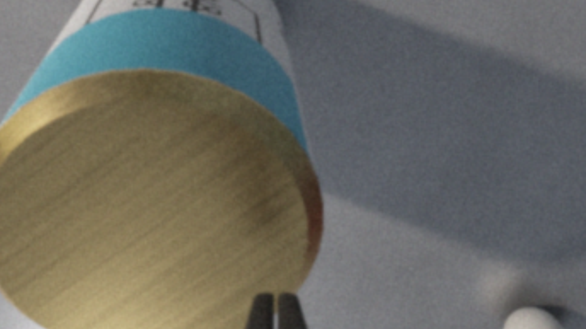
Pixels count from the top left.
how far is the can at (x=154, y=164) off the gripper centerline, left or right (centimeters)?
2.4 to the left
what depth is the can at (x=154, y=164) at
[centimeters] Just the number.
12.2
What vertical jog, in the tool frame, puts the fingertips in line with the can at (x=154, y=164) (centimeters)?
2.6 up
